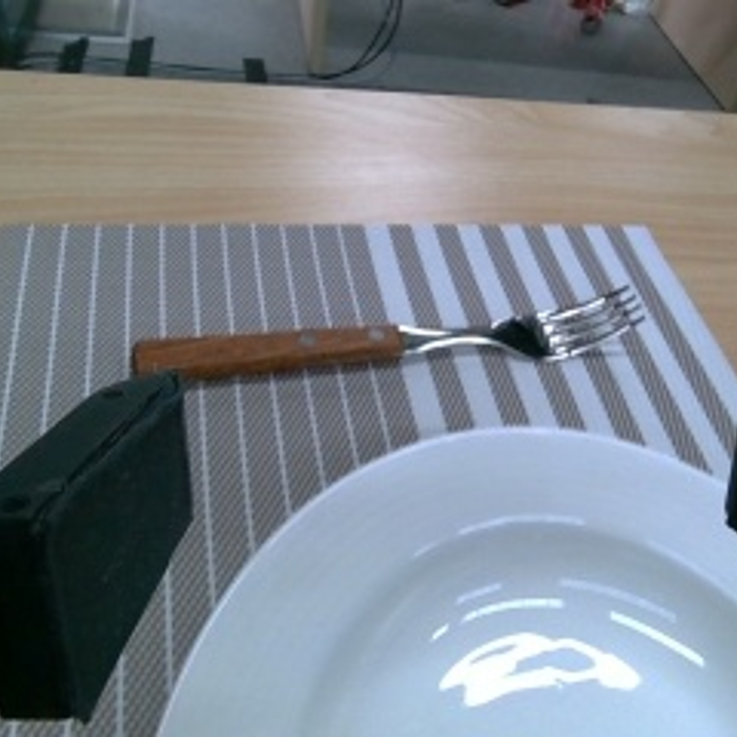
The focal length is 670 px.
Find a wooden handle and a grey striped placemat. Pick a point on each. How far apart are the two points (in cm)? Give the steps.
Wooden handle: at (210, 357), depth: about 23.7 cm
Grey striped placemat: at (96, 287), depth: about 26.0 cm
Difference across the image: about 5.8 cm
Depth difference = 26.0 - 23.7 = 2.3 cm
Straight-line distance = sqrt(difference across the image^2 + depth difference^2) = sqrt(5.8^2 + 2.3^2) = 6.2 cm
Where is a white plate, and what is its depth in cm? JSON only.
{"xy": [514, 588], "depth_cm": 20.2}
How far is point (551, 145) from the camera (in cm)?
38.0
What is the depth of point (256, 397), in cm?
24.3
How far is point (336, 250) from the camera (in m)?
0.30
